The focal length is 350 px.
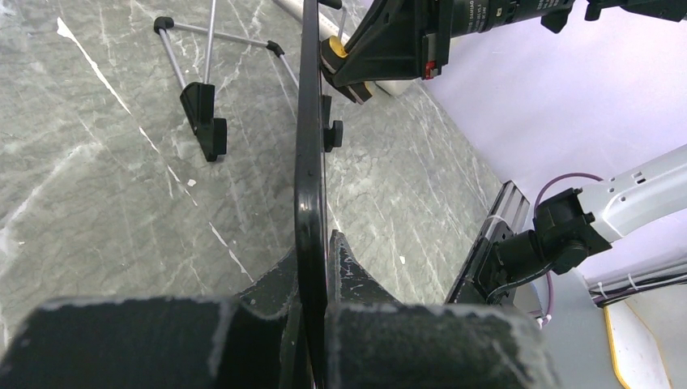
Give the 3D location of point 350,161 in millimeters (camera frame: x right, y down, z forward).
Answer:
(10, -44, 444)

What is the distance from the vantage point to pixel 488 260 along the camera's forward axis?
512 mm

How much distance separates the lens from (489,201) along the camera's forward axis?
0.65 metres

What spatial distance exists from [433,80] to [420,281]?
53.1cm

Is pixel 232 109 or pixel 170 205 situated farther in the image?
pixel 232 109

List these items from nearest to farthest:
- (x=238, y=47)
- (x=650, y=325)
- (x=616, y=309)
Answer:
(x=238, y=47)
(x=616, y=309)
(x=650, y=325)

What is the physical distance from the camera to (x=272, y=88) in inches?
16.46

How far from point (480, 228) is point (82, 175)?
0.53 meters

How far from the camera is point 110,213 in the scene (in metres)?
0.24

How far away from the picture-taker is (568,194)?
466mm

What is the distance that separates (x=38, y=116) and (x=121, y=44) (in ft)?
0.36

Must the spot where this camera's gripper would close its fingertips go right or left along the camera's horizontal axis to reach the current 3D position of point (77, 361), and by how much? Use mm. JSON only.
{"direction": "left", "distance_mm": 17}

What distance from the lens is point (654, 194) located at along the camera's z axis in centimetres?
38.9

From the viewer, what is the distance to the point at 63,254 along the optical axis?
21.3 cm

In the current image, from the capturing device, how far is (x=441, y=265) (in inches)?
17.90

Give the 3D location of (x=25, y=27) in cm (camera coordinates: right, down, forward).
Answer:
(-24.5, -13.1, 26.8)

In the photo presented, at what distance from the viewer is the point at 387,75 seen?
32.5 cm

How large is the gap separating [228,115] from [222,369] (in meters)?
0.35

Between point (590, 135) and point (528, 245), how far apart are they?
0.32 meters

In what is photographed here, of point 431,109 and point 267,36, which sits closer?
point 267,36

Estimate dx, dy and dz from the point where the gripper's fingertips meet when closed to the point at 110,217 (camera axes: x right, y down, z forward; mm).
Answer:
(-154, -3, 90)

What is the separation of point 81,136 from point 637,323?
43.14 inches

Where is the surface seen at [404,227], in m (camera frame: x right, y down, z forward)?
(0.079, 0.039, 0.444)

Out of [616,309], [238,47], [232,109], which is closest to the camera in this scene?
[232,109]

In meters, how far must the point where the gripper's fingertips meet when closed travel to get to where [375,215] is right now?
0.27

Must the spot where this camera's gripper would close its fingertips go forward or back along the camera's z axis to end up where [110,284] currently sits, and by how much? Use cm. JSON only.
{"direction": "forward", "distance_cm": 7.1}
